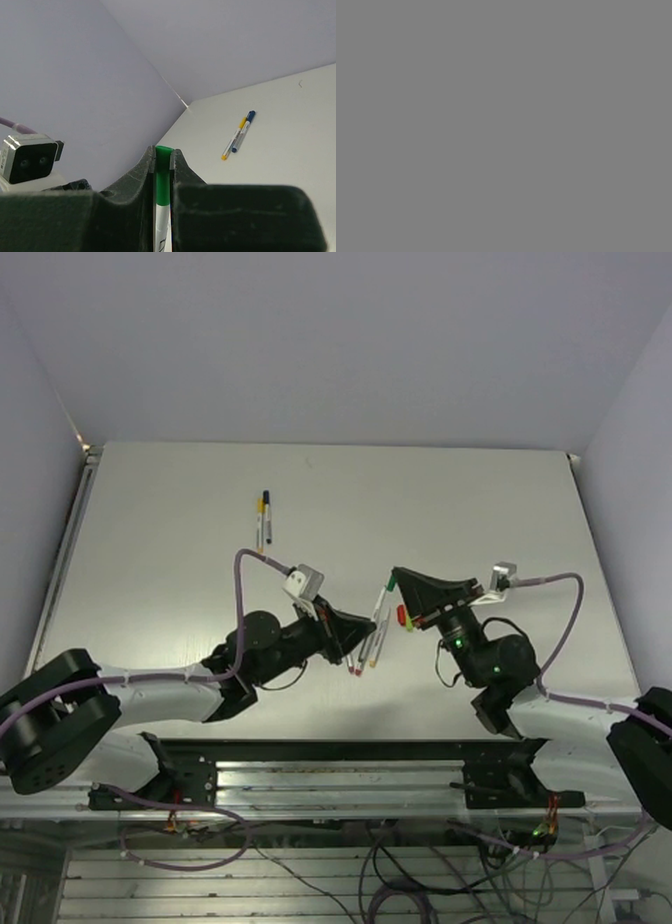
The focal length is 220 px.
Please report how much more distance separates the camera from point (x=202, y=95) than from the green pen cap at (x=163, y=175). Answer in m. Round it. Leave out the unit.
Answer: 0.76
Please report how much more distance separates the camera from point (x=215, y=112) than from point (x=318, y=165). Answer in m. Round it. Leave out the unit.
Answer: 0.39
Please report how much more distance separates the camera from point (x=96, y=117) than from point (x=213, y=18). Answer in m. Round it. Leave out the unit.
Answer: 0.17
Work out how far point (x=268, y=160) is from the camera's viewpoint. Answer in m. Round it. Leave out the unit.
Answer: 0.42
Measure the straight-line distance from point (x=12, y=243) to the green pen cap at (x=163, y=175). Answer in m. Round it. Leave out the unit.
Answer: 0.11
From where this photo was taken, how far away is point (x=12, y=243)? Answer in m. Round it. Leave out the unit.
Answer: 0.03
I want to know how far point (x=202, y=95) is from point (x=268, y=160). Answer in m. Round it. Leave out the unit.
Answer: 0.52
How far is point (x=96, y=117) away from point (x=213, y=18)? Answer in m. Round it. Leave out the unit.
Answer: 0.50
